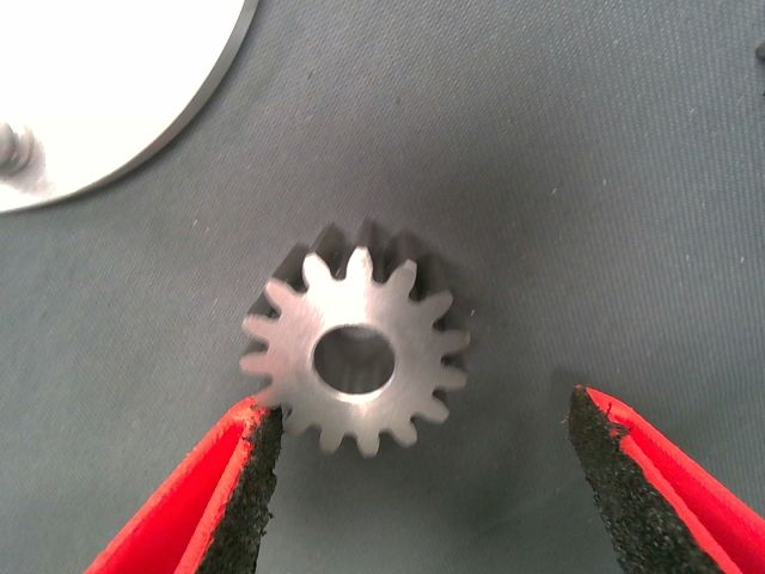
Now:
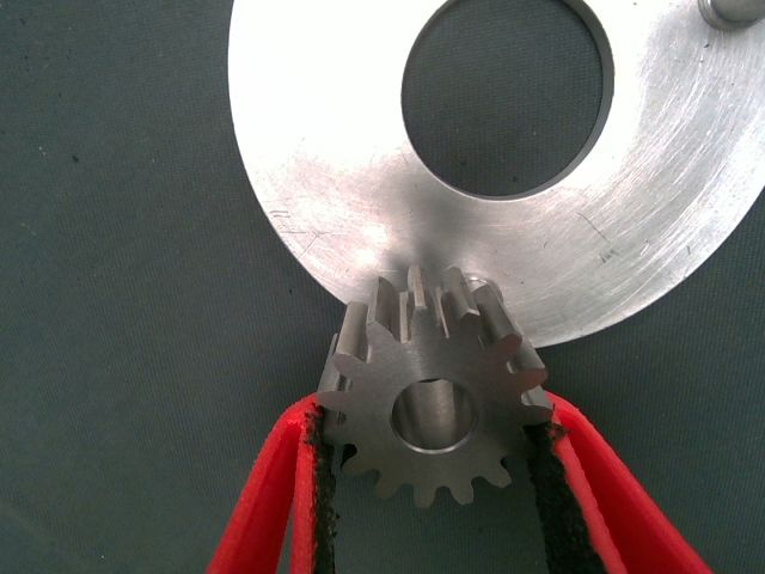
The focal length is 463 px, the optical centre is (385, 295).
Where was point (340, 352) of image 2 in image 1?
moved
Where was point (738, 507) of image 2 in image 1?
[554, 349]
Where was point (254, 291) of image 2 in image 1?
out of view
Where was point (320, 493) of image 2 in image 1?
on the gripper
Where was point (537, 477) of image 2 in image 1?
on the gripper
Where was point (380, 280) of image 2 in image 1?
moved
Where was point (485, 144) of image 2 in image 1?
out of view
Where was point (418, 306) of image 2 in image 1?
moved
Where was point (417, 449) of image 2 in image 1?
moved
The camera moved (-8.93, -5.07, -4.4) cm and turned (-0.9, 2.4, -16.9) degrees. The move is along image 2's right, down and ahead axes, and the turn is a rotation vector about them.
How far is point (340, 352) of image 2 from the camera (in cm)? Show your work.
In image 1: it moved, so can't triangulate
Depth by eye ≈ 7.9 cm
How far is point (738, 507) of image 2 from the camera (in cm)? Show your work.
In image 1: (554, 349)
Lens distortion: small
Corrected for the turn = (554, 349) rotated by (0.9, -2.4, 16.9) degrees = (511, 384)
Parallax in x = 511 - 738 = -227 px
Pixels from centre = 511 - 385 = 126 px
Depth = (focal length * move right - pixels from centre * move ahead) / parallax = (463 * (-8.93) - 126 * (-4.4)) / (-227) = (-4134.59 - (-554.4)) / (-227) = -3580.19 / (-227) = 15.8 cm
